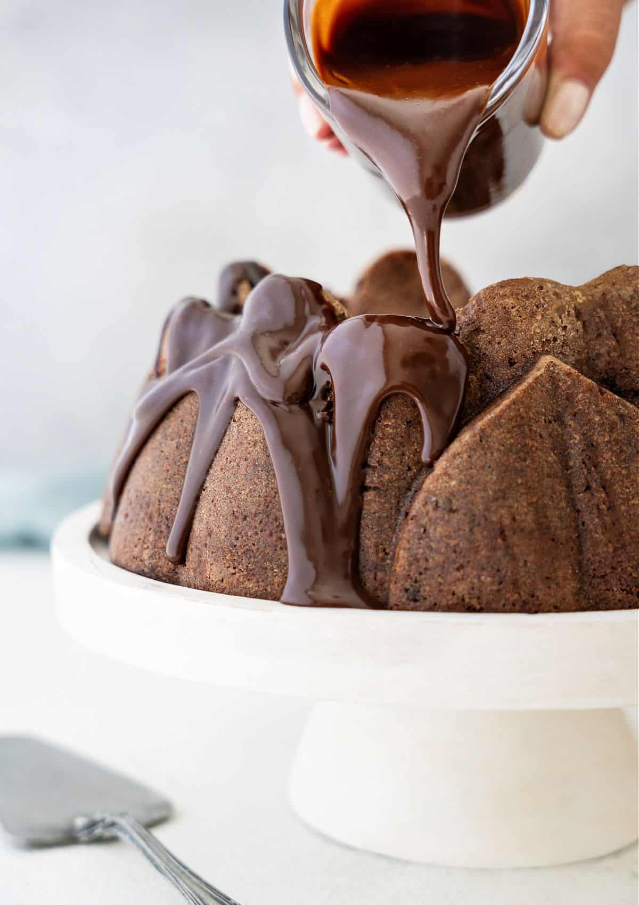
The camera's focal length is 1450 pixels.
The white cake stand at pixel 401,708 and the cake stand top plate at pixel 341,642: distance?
9.8cm
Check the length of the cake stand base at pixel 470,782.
12.7cm
